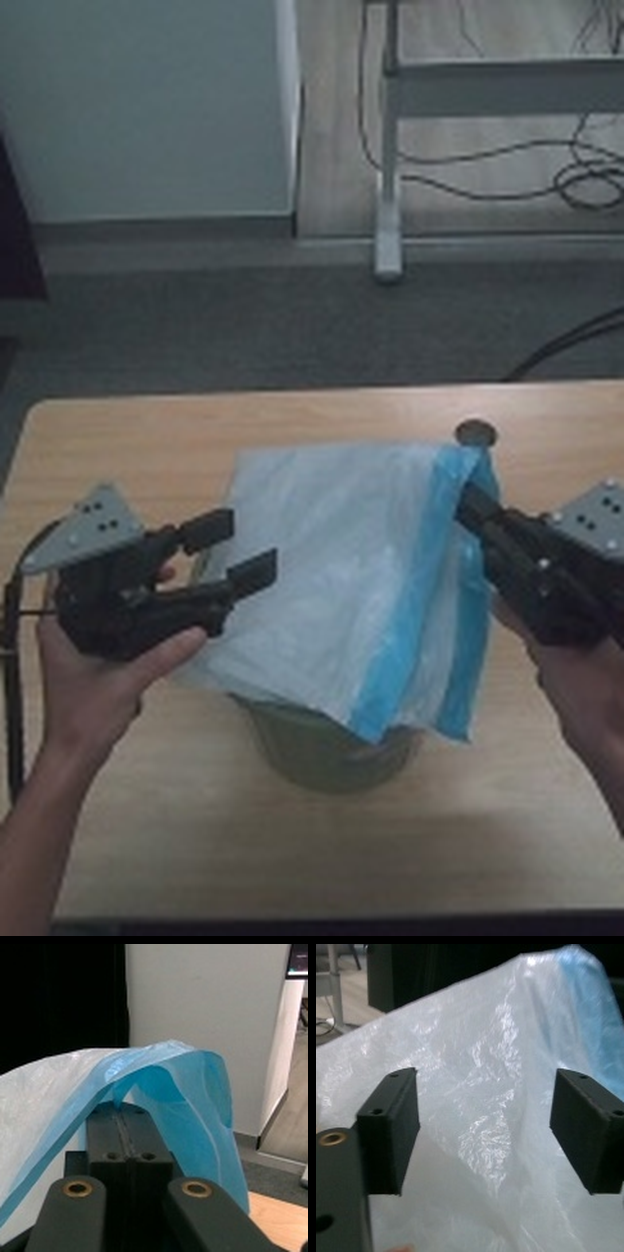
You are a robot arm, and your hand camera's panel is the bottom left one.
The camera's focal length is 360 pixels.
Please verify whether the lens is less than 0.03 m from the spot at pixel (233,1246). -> no
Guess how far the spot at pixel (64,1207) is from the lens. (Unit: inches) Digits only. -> 2.5
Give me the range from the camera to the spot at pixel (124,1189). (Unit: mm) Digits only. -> 80
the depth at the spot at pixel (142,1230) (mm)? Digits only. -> 83
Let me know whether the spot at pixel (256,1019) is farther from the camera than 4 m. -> no
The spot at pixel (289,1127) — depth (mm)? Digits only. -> 2118
